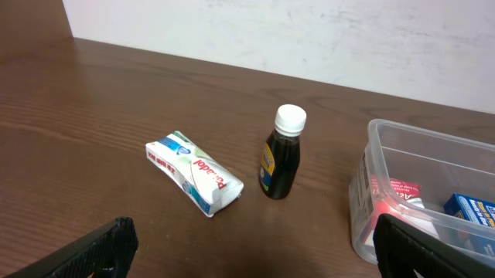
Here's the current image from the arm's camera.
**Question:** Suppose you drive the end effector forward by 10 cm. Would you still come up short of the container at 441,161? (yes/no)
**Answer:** Yes

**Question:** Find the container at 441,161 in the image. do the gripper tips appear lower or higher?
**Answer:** Lower

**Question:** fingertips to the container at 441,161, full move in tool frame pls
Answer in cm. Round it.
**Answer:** 22 to the right, then 8 down, then 18 forward

